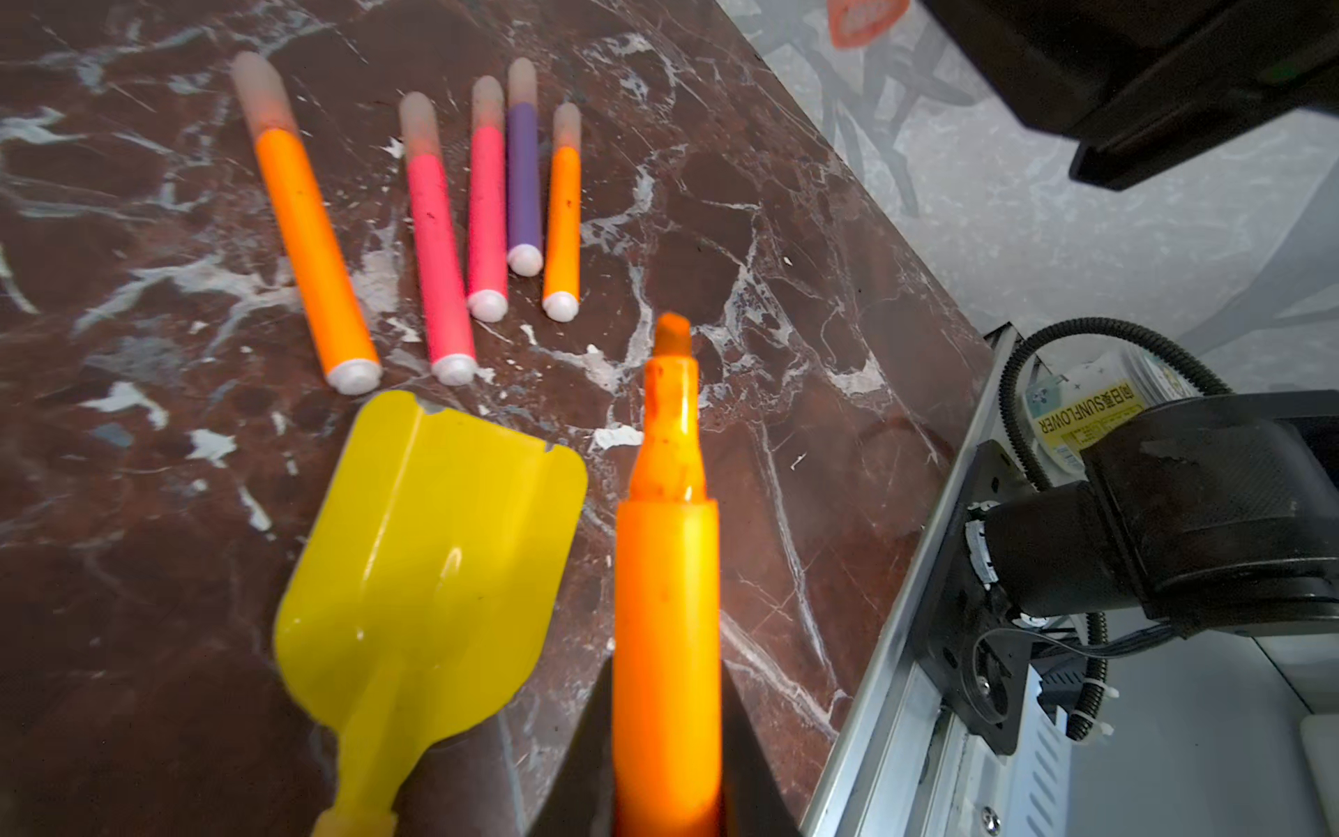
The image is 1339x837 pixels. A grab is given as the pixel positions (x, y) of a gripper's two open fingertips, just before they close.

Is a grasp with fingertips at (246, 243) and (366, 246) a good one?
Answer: Yes

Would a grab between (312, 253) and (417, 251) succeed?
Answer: No

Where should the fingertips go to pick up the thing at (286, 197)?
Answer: [[238, 227], [361, 225]]

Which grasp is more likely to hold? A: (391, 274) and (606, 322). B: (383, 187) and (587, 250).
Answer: B

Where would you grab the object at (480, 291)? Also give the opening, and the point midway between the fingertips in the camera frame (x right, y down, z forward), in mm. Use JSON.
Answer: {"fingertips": [[384, 160], [584, 233]], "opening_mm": 90, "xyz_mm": [-83, -96, 224]}

